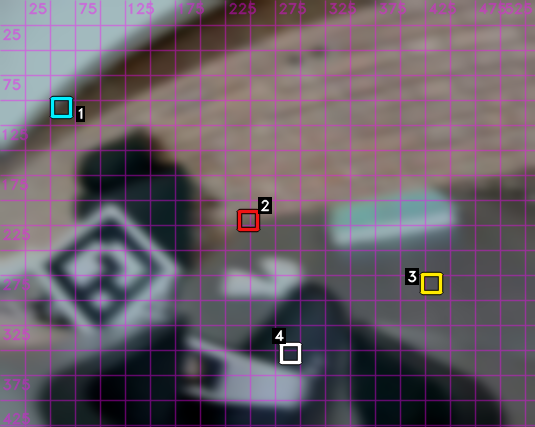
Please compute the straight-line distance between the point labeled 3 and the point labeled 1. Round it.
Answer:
I get 1.47 metres.
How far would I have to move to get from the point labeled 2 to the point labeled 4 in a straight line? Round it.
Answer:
Approximately 0.67 metres.
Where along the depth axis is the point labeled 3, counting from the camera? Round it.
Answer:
0.33 metres or so.
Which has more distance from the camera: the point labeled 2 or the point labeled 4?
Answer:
Looks like the point labeled 2.
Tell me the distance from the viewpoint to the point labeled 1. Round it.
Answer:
It's roughly 0.98 metres from the lens.
